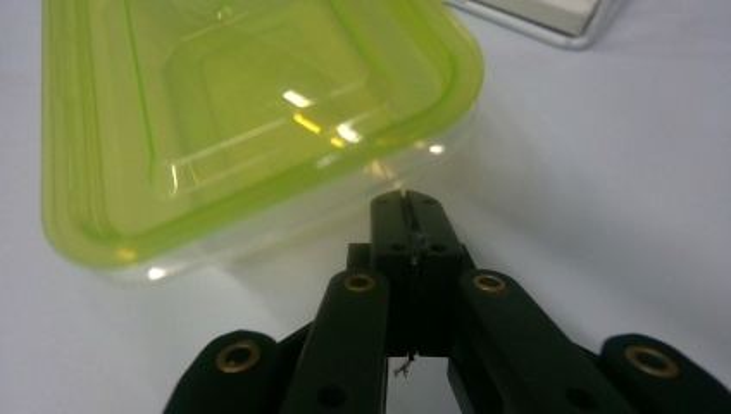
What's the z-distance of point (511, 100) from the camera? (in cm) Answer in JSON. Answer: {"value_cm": 14.5}
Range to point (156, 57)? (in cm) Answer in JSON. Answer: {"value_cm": 17.6}
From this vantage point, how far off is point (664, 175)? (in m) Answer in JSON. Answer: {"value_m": 0.123}
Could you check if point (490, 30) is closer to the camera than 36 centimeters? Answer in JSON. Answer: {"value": true}
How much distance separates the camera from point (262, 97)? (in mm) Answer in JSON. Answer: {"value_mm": 157}
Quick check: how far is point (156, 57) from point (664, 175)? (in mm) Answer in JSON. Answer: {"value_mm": 214}
